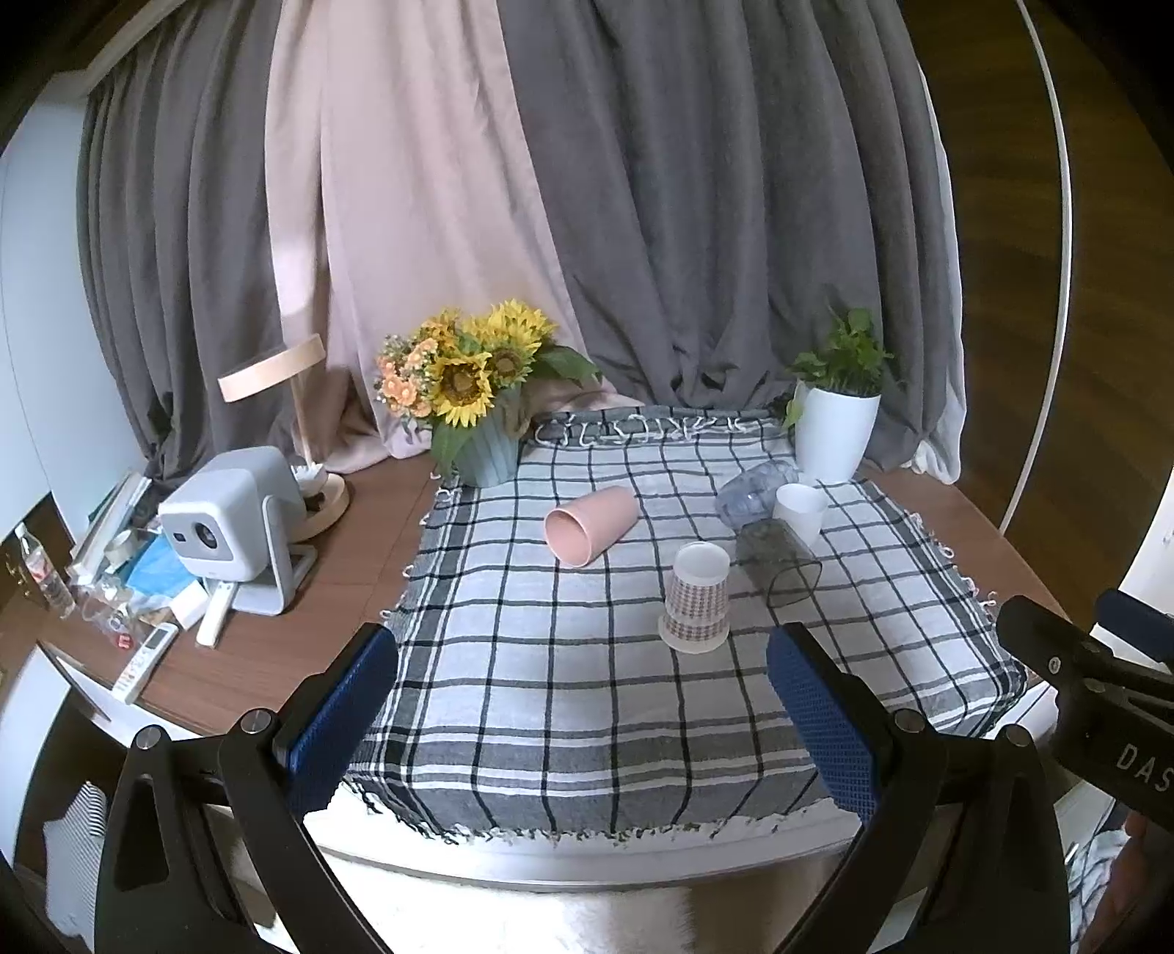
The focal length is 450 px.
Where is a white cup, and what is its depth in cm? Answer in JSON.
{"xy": [800, 511], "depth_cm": 49.9}
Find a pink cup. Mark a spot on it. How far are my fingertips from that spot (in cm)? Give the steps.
Where the fingertips would meet: pixel (579, 614), depth ≈ 13.1 cm
Pink cup: pixel (589, 525), depth ≈ 49.1 cm
Ahead = object depth - fingertip depth = 49.1 - 13.1 = 36.0 cm
Right of the fingertips ≈ 1.0 cm
Down from the fingertips ≈ -0.4 cm
Distance = sqrt(ahead^2 + right^2 + down^2) = sqrt(36.0^2 + 1.0^2 + (-0.4)^2) = 36.0 cm
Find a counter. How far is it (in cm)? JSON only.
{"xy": [353, 544], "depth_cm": 59.8}
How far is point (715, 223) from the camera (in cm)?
58.9
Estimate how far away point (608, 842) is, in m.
0.400
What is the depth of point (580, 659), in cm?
41.4
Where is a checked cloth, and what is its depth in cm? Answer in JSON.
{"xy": [573, 705], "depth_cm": 37.0}
